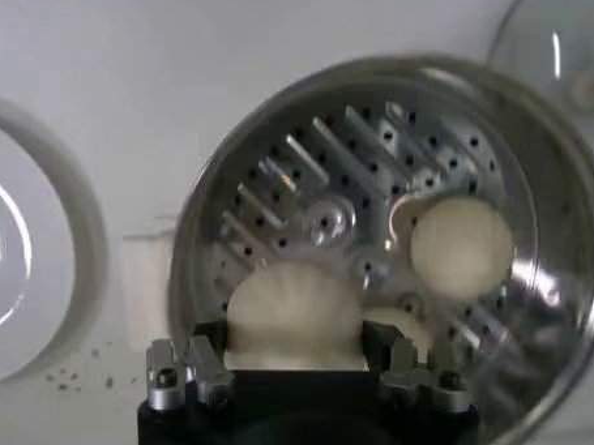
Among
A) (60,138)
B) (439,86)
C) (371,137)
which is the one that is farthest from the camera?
(60,138)

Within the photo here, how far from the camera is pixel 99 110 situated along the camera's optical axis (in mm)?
437

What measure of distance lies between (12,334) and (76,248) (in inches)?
4.78

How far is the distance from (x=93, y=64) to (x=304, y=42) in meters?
0.220

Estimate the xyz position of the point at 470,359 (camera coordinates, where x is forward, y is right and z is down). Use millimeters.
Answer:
(375, 150, 118)

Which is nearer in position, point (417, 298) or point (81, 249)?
point (417, 298)

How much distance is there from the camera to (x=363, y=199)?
0.341 m

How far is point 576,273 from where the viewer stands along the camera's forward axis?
1.061 ft

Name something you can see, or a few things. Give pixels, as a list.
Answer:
- bun (293, 316)

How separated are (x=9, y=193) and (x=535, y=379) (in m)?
0.514

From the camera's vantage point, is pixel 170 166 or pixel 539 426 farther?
pixel 170 166

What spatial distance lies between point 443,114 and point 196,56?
0.845 ft

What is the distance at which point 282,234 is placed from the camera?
340 mm

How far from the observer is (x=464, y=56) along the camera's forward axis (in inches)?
18.60

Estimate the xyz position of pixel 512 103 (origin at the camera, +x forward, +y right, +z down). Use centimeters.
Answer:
(27.4, 13.4, -7.4)

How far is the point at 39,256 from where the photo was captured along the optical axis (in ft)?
1.463

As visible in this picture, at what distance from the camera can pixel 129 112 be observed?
442mm

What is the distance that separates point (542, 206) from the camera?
0.344 m
